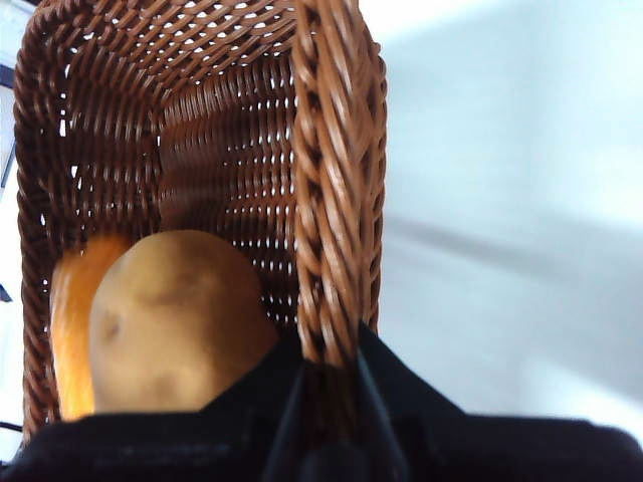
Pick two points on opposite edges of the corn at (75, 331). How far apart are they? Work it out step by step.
Real size ≈ 8.0 cm
Opposite edges: (59, 408), (96, 238)
Apparent size = √((96 − 59)² + (408 − 238)²) = 174 px
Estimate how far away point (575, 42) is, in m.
0.230
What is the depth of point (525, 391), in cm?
21.9
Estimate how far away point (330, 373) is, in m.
0.103
